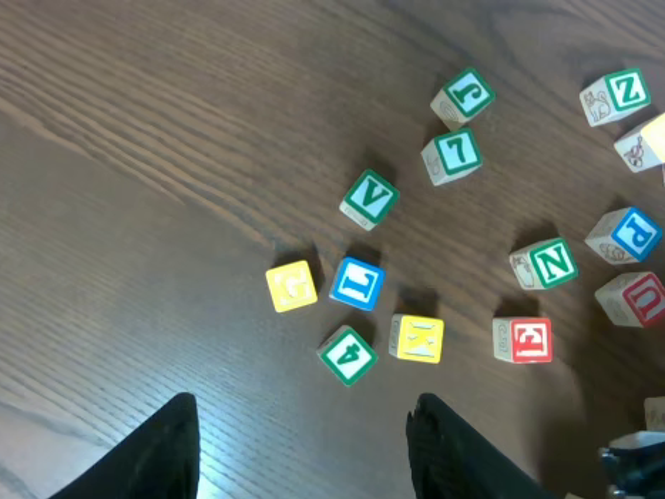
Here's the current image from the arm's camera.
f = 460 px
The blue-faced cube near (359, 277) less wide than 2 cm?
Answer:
No
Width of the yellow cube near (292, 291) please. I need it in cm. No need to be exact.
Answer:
3 cm
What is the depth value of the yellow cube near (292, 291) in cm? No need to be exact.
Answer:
32 cm
